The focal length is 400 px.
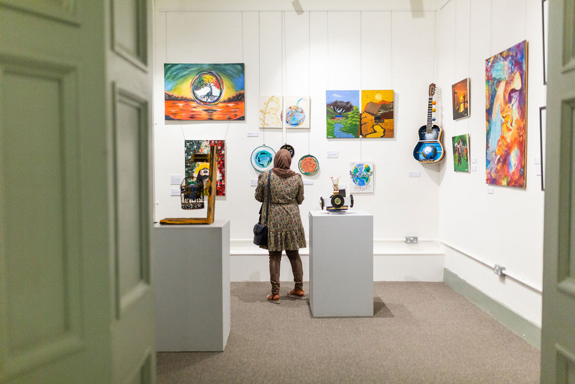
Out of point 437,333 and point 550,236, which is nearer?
point 550,236

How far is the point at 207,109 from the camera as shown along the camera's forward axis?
5.59 meters

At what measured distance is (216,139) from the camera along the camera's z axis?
5625mm

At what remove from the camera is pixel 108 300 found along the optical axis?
99 cm

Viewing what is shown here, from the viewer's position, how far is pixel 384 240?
5.70m

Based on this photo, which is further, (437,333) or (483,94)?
(483,94)

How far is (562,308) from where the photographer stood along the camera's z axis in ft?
4.23

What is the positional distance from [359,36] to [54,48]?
17.3 feet

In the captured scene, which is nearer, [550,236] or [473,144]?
[550,236]

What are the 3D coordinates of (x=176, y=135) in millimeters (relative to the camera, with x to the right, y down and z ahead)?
(-1547, -783, 5633)

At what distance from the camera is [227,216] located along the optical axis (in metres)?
5.71

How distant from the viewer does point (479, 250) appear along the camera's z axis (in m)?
4.51

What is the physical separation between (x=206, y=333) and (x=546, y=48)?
360 cm

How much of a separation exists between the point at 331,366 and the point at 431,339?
1059mm

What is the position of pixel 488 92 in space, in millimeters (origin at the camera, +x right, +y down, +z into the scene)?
(2087, -1030, 4188)

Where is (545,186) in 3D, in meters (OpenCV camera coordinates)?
(0.87, -0.02, 1.37)

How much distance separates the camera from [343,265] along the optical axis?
407 centimetres

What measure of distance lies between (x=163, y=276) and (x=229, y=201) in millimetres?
2517

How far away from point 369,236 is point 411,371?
4.65ft

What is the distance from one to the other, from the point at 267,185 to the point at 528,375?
2811 mm

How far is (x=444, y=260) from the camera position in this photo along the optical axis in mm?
5520

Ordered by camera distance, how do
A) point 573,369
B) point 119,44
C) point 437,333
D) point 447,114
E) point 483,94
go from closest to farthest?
point 119,44 < point 573,369 < point 437,333 < point 483,94 < point 447,114

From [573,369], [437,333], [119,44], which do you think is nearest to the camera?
[119,44]
